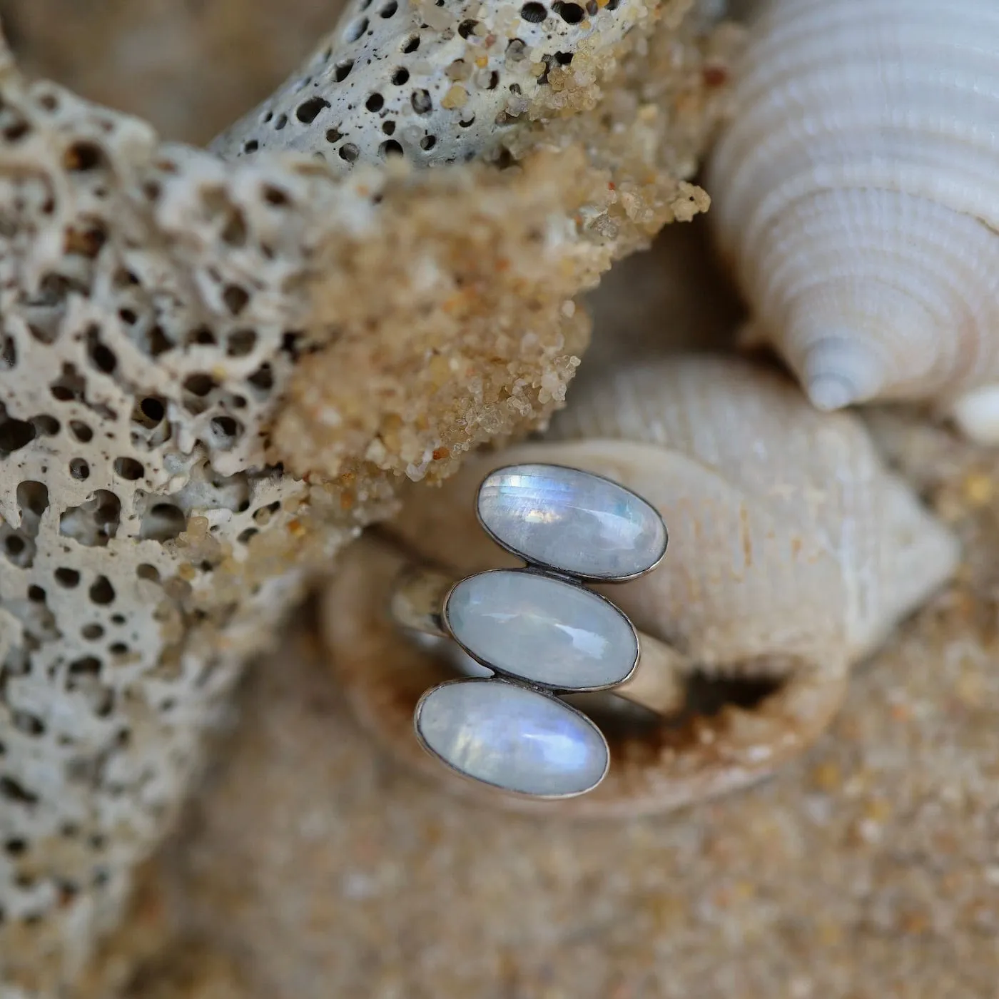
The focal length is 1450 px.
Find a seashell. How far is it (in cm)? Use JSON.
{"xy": [721, 576], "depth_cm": 8.9}
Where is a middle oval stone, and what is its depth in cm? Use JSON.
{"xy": [541, 629], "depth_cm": 7.8}
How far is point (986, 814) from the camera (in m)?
0.094
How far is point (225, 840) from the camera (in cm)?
10.4
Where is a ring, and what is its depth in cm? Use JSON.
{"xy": [539, 632], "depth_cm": 7.8}
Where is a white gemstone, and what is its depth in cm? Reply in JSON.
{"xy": [511, 737], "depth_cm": 7.9}
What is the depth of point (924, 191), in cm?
8.5
